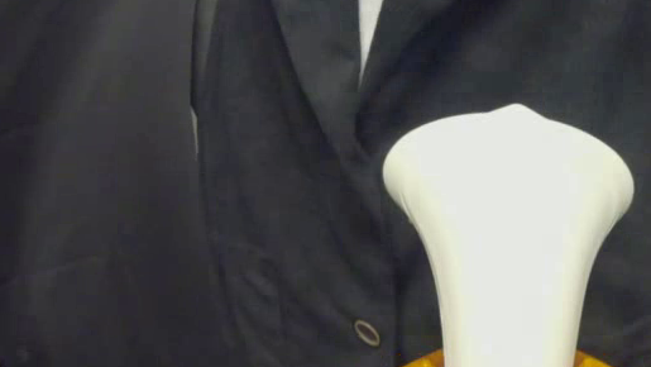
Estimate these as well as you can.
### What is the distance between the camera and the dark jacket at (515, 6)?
About 17.7 centimetres.

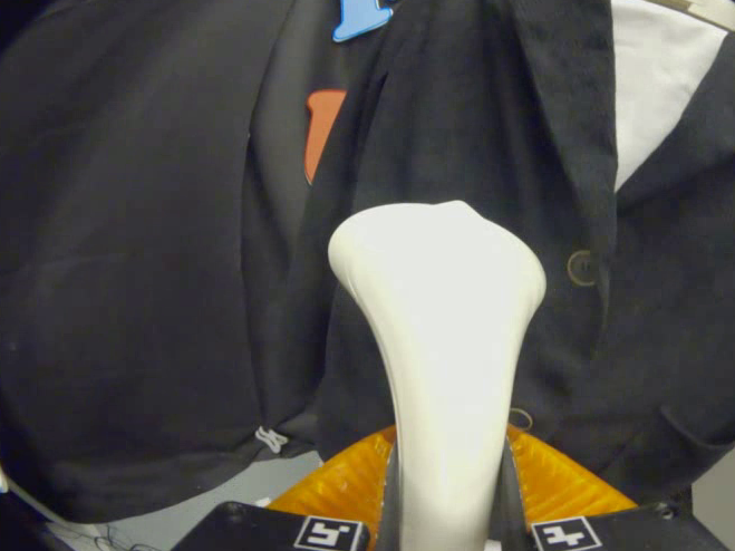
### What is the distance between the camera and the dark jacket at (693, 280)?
About 13.3 centimetres.

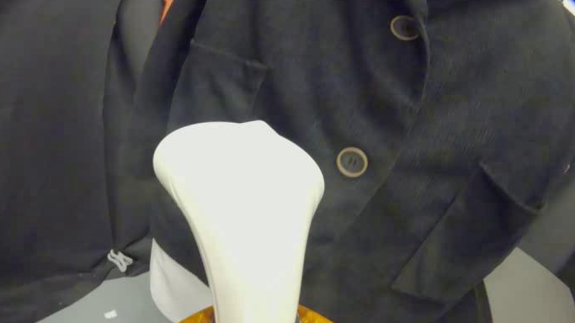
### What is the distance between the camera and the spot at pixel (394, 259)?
About 19.2 centimetres.

